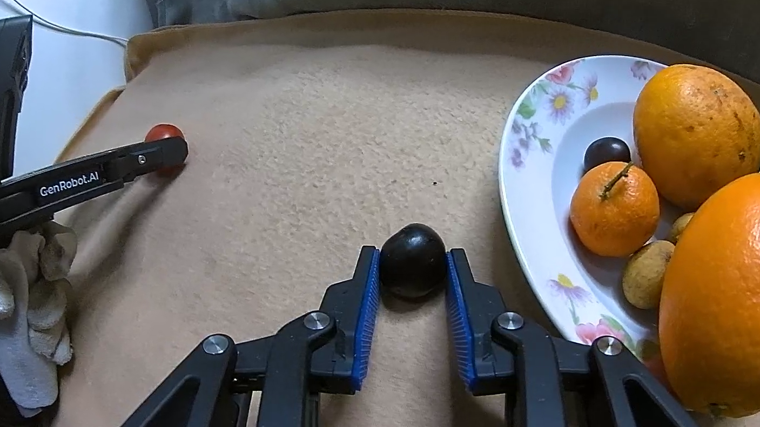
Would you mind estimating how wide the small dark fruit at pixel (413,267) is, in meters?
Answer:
about 0.023 m
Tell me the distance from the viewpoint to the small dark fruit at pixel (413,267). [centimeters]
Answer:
about 11.0 cm
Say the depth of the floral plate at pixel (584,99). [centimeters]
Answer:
about 14.8 cm
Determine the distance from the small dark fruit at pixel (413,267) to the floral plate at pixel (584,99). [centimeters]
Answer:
about 11.8 cm
